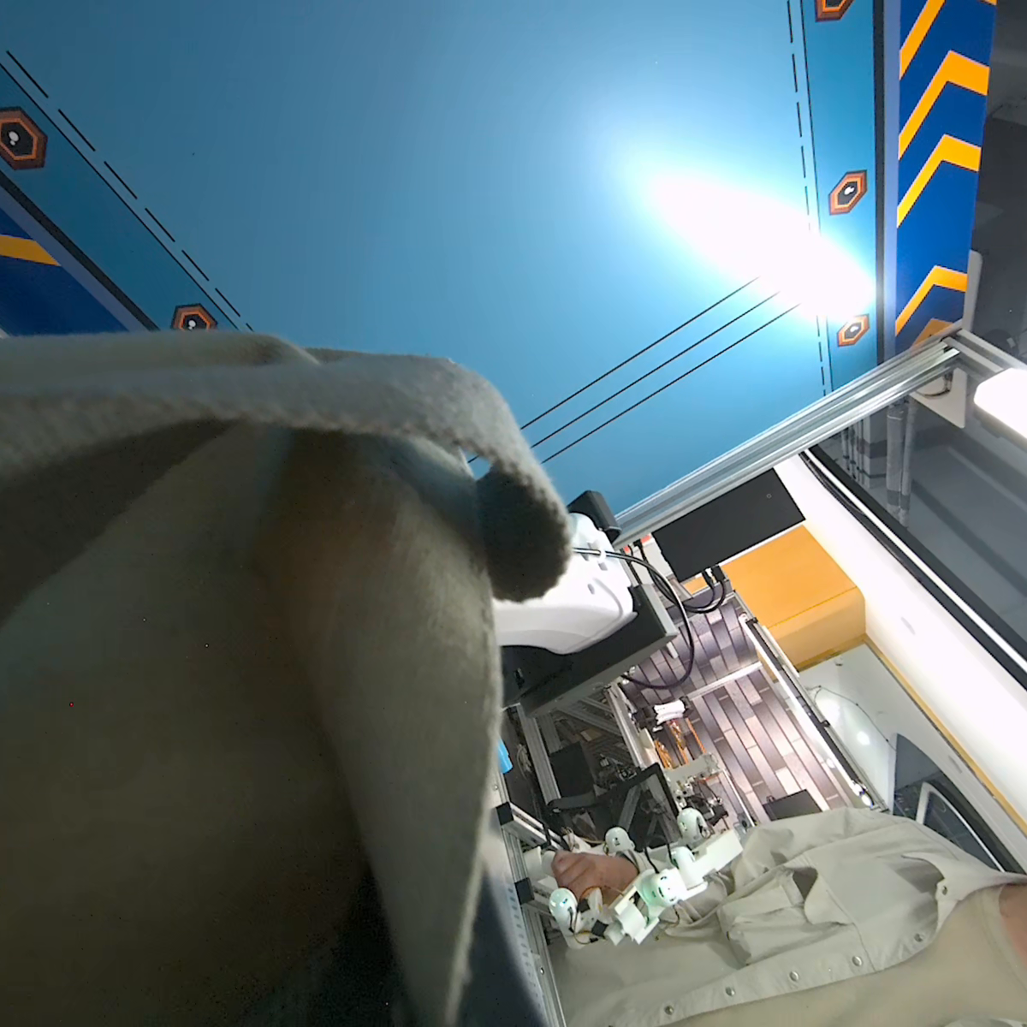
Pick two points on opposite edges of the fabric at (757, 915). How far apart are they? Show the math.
True size ~ 60.8 cm
Edge pixels: (555, 969), (974, 859)
Size in pixels = sqrt((974 - 555)**2 + (969 - 859)**2) = 433 px
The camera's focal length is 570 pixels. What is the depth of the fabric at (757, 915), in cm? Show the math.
Distance = focal length * true size / size in pixels = 570 * 60.8 / 433 = 80.0 cm
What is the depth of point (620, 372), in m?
0.746
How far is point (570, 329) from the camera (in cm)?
69.4
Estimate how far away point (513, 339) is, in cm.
69.1
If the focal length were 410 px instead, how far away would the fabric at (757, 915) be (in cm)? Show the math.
Distance = focal length * true size / size in pixels = 410 * 60.8 / 433 = 57.6 cm
